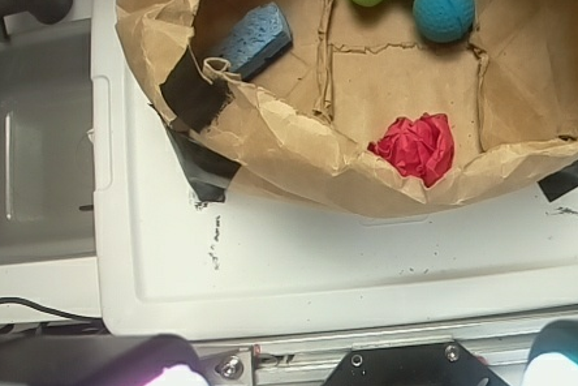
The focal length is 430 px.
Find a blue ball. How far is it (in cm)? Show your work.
Position in the image: (445, 11)
Opposite edges: (413, 9), (474, 9)
Apparent size = 474 - 413 = 61 px
Physical size ≈ 3.9 cm
Distance from the camera = focal length × physical size / apparent size = 430 × 3.9 / 61 = 27.5 cm
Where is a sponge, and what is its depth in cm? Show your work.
Position in the image: (253, 38)
Opposite edges: (237, 22), (273, 58)
Apparent size = √((273 - 237)² + (58 - 22)²) = 51 px
Physical size ≈ 3.3 cm
Distance from the camera = focal length × physical size / apparent size = 430 × 3.3 / 51 = 27.8 cm
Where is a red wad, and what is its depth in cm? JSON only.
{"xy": [415, 146], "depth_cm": 25.2}
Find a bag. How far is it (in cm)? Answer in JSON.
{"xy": [283, 151], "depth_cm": 17.5}
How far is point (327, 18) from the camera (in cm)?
29.9
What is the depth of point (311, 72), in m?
0.30
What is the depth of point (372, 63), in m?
0.30
